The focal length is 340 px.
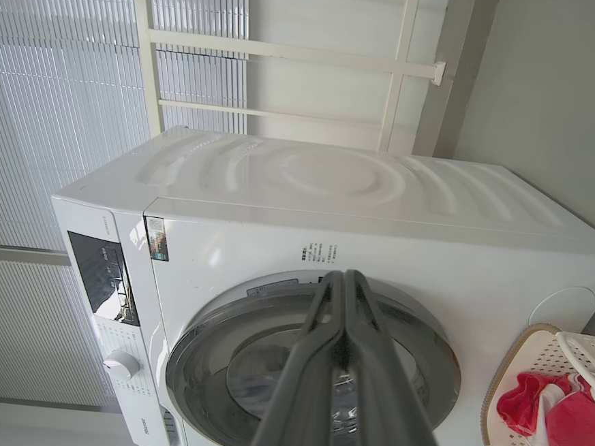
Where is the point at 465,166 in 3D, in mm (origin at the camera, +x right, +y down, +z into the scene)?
(412, -142, 805)

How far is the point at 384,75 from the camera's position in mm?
1335

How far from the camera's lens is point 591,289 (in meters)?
0.453

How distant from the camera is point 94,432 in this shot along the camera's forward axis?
2.067 m

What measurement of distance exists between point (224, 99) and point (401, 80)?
2.239ft

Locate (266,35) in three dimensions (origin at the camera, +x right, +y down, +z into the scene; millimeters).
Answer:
(-117, -700, 1330)

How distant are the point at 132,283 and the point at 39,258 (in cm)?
165.0

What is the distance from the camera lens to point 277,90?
1.400 metres

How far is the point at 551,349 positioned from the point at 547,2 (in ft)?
2.524

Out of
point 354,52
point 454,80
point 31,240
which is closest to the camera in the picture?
point 454,80

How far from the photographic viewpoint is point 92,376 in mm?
2109

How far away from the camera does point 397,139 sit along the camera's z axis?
4.562 ft

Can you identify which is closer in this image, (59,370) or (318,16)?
(318,16)

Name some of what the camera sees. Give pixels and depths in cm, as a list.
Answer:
- machine (375, 248): 44.5 cm

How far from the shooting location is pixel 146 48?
1213mm

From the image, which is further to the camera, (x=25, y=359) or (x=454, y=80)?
(x=25, y=359)

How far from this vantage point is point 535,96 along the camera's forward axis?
0.746 meters

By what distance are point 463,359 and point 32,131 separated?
1.802 meters
